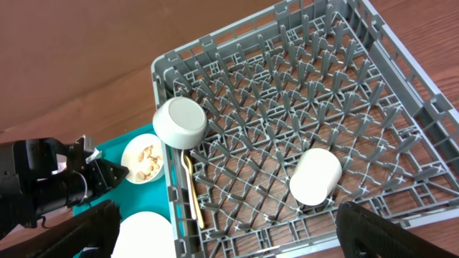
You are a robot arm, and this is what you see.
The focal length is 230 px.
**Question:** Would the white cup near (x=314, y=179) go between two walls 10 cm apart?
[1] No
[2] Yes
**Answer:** [2] Yes

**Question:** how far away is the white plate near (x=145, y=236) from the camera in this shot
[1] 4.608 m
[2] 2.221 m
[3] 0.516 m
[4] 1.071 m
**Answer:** [3] 0.516 m

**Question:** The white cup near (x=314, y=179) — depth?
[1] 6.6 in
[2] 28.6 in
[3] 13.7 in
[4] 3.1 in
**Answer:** [3] 13.7 in

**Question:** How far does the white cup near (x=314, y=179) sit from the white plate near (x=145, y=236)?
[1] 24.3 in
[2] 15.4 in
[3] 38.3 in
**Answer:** [2] 15.4 in

